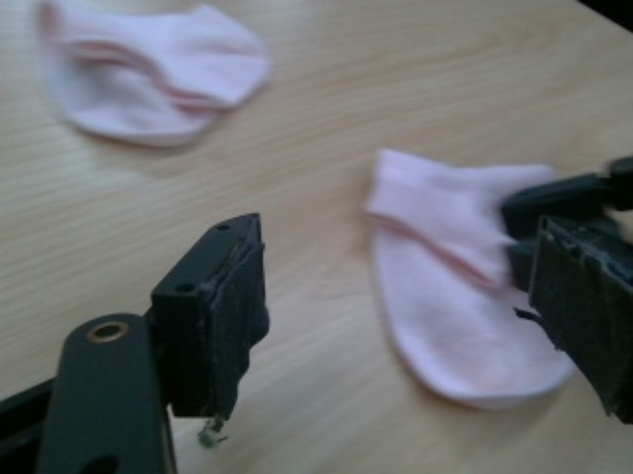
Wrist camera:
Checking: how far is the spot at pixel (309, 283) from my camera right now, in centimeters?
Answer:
16.3 cm
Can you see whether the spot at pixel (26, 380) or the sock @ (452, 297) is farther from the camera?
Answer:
The sock @ (452, 297)
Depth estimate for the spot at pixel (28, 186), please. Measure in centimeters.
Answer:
17.0 cm
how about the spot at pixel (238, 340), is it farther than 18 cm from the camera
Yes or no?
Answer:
No
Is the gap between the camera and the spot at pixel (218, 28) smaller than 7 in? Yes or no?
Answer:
No
